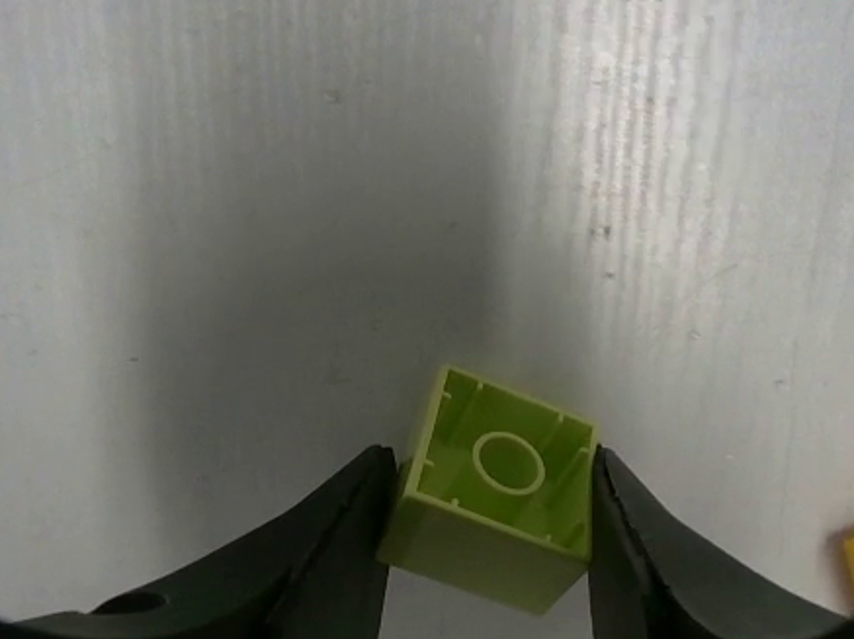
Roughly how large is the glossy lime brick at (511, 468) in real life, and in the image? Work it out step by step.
True size ≈ 3.5 cm
Opposite edges: (470, 591), (535, 401)
Size in the image = √((535 − 470)² + (591 − 401)²) = 201 px
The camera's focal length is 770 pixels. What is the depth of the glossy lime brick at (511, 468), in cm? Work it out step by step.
Distance = focal length × true size / size in the image = 770 × 3.5 / 201 = 13.4 cm
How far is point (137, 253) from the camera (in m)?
0.138
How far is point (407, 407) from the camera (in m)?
0.148
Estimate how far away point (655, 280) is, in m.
0.144
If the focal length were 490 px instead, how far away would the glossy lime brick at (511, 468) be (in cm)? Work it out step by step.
Distance = focal length × true size / size in the image = 490 × 3.5 / 201 = 8.5 cm
